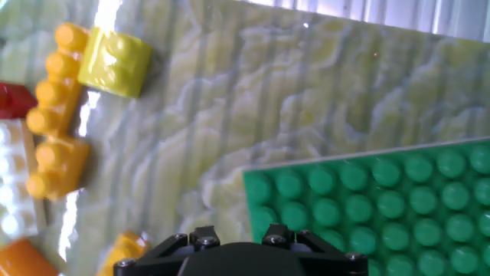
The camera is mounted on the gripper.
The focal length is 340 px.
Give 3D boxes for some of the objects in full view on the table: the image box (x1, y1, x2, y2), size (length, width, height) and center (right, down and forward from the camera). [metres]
yellow toy block: [77, 28, 152, 98], [0.063, 0.062, 0.057], [-0.143, -0.081, 0.378] m
yellow toy block: [26, 136, 90, 202], [0.064, 0.031, 0.060], [-0.200, 0.031, 0.382] m
yellow toy block: [26, 23, 89, 136], [0.121, 0.032, 0.040], [-0.200, -0.063, 0.389] m

